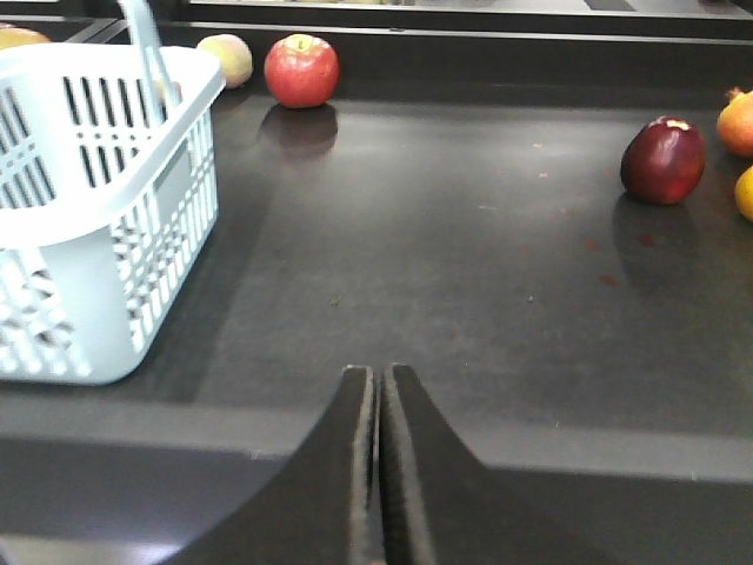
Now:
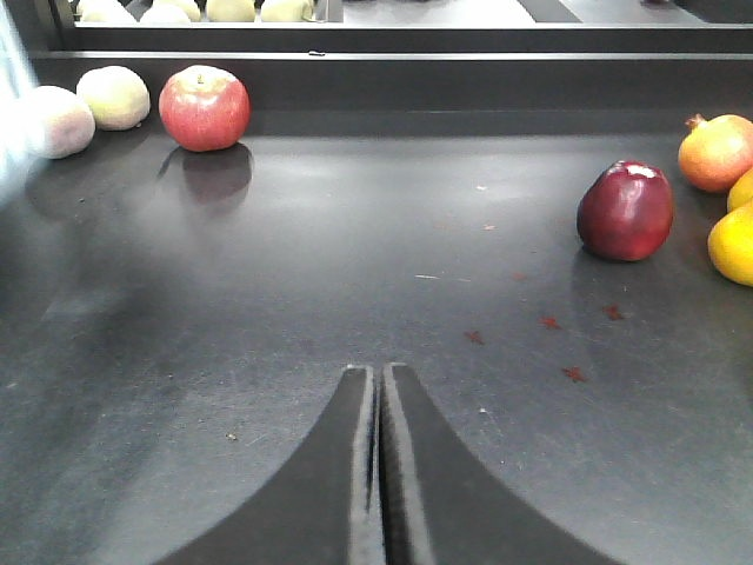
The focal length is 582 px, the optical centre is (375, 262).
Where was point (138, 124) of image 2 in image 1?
[242, 85]
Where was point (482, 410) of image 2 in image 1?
[531, 298]
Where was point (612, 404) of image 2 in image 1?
[638, 301]
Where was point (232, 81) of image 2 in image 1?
[326, 48]
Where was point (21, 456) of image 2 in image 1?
[180, 302]
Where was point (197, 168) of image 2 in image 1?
[292, 121]
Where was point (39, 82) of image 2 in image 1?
[164, 43]
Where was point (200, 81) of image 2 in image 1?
[300, 46]
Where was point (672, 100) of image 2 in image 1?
[718, 82]
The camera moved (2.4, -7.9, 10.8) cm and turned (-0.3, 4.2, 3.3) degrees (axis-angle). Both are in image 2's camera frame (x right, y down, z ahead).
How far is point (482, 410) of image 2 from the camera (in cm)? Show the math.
Match in image 1: (531, 298)
Lens distortion: small
With the camera's turn undone = (531, 298) rotated by (0.3, -4.2, -3.3) degrees = (488, 287)
Disparity in y = 287 - 410 = -123 px
Pixels from centre = 287 - 262 = 25 px
Depth = (focal length * move down - pixels from centre * move ahead) / disparity = (582 * (-7.9) - 25 * 10.8) / (-123) = (-4597.8 - 270) / (-123) = -4867.8 / (-123) = 39.6 cm
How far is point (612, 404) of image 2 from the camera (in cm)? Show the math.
Match in image 1: (638, 301)
Lens distortion: small
With the camera's turn undone = (638, 301) rotated by (0.3, -4.2, -3.3) degrees = (590, 283)
Disparity in y = 283 - 404 = -121 px
Pixels from centre = 283 - 262 = 21 px
Depth = (focal length * move down - pixels from centre * move ahead) / disparity = (582 * (-7.9) - 21 * 10.8) / (-121) = (-4597.8 - 226.8) / (-121) = -4824.6 / (-121) = 39.9 cm
